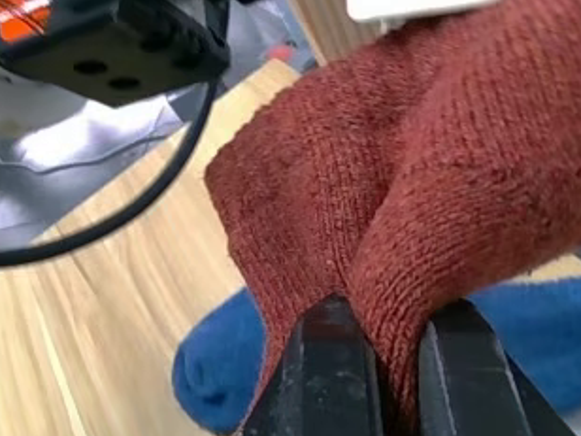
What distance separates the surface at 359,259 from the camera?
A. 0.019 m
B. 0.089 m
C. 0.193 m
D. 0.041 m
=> B. 0.089 m
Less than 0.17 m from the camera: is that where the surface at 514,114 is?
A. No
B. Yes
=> B. Yes
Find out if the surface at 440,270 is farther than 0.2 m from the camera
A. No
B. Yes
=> A. No
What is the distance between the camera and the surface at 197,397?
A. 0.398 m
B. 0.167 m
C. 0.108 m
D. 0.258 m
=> A. 0.398 m
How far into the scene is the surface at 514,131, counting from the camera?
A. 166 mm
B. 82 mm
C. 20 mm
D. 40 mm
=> B. 82 mm
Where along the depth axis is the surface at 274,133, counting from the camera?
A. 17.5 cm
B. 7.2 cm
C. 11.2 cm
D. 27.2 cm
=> C. 11.2 cm
